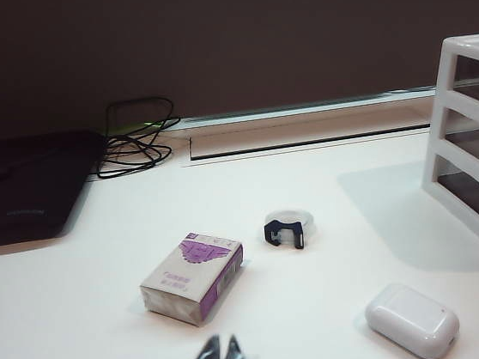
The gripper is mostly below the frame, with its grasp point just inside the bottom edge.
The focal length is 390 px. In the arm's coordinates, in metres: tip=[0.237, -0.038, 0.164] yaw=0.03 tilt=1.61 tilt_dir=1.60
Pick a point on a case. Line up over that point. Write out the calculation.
Case: pixel (412, 321)
Going straight down, the gripper lands: below the picture
Error right in the picture ≈ 0.095 m
Error up in the picture ≈ 0.124 m
Picture right, in the arm's axes = (cos(yaw), sin(yaw)) = (cos(0.03), sin(0.03)) = (1.000, 0.030)
Picture up, in the arm's axes = (-sin(yaw), cos(yaw)) = (-0.030, 1.000)
Move = error right × picture right + error up × picture up = 0.095 × (1.000, 0.030) + 0.124 × (-0.030, 1.000) = (0.091, 0.127) m
New position = tip + move = (0.237, -0.038) + (0.091, 0.127) = (0.328, 0.089) m
Distance to move = √(0.091² + 0.127²) = 0.156 m
Lined up before the move (within 0.02 m)? 0.156 ≥ 0.02, so no
